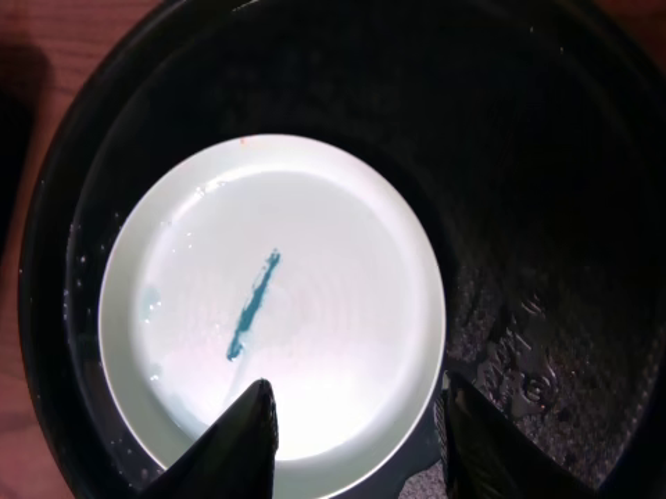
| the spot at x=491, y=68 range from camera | 22cm |
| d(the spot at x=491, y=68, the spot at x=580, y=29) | 4cm |
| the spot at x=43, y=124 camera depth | 30cm |
